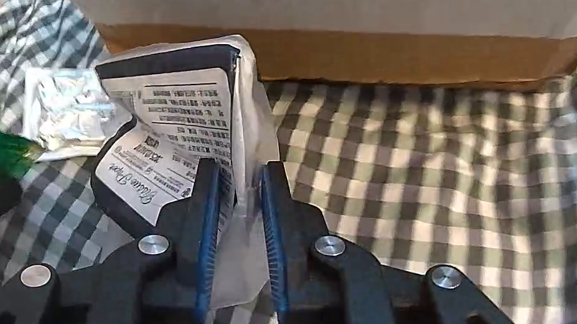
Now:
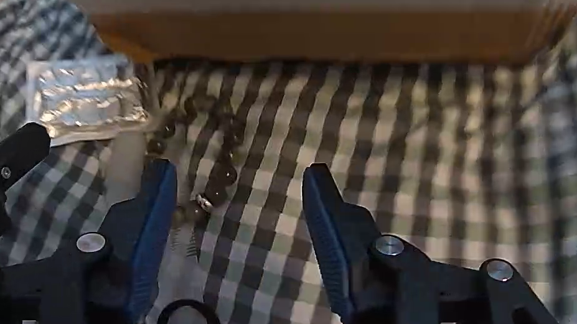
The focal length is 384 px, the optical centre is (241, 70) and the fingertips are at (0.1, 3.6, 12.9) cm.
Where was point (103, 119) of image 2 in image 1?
[105, 133]
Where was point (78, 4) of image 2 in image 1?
[84, 11]
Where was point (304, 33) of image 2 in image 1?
[320, 54]
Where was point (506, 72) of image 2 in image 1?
[521, 98]
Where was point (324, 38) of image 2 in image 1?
[341, 59]
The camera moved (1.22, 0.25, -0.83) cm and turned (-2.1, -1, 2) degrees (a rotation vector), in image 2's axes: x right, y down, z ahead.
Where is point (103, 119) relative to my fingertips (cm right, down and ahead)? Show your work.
In image 1: (105, 133)
Lens distortion: too large to triangulate
Depth by eye: about 23.9 cm
Right of the camera: about -9.1 cm
Down from the camera: about 3.2 cm
From the fingertips = (right, down, depth) - fingertips = (-9.1, 3.2, 23.9) - (0.1, 3.6, 12.9) = (-9.2, -0.4, 11.0) cm
Between the fingers? no
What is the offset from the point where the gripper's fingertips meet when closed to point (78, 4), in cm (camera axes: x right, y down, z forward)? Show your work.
In image 1: (84, 11)
Lens distortion: too large to triangulate
Depth by eye: about 19.4 cm
Right of the camera: about -8.9 cm
Down from the camera: about -3.6 cm
From the fingertips = (right, down, depth) - fingertips = (-8.9, -3.6, 19.4) - (0.1, 3.6, 12.9) = (-9.0, -7.2, 6.5) cm
Between the fingers? no
